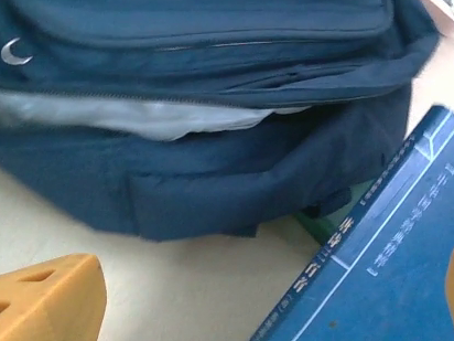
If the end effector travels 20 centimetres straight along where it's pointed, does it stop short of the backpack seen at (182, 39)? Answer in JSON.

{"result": false}

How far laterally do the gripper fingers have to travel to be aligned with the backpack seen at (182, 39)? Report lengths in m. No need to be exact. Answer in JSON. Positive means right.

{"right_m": -0.05}

